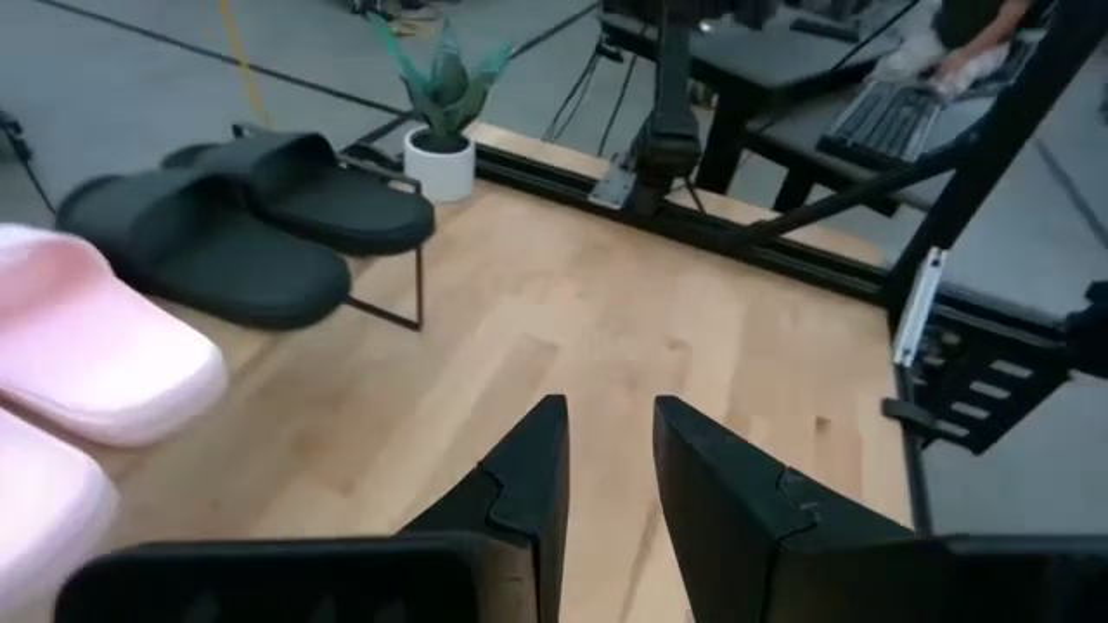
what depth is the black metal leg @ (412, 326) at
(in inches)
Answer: 24 in.
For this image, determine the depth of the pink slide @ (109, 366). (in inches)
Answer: 12 in.
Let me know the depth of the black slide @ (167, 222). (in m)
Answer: 0.39 m.
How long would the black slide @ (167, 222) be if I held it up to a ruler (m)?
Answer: 0.21 m.
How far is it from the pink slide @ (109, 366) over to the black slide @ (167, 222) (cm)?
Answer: 12 cm.
